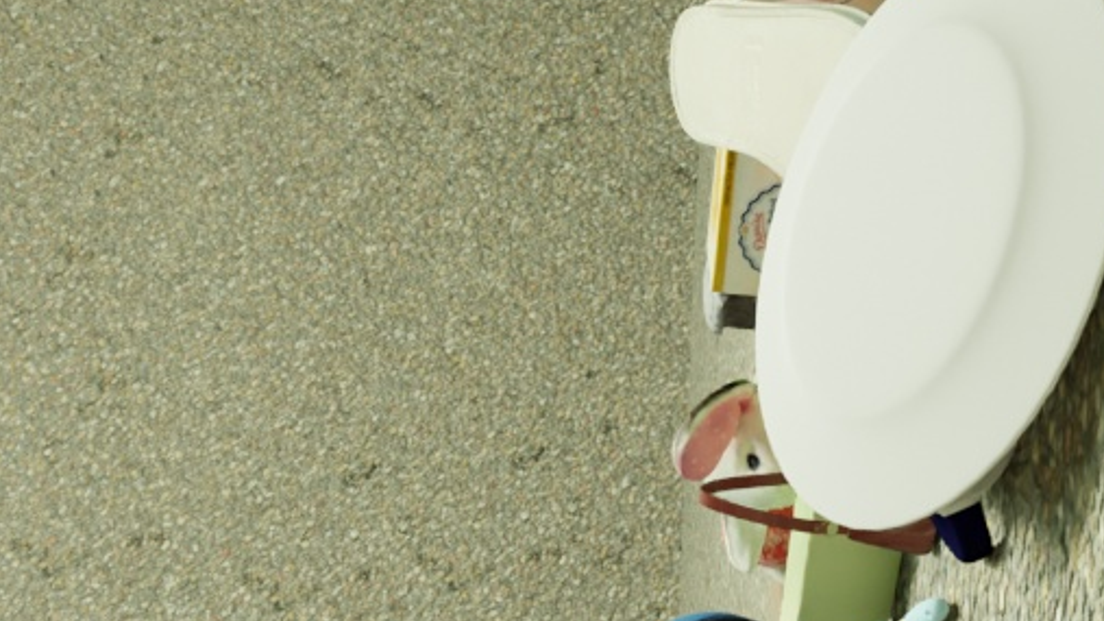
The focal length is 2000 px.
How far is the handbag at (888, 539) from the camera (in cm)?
101.3
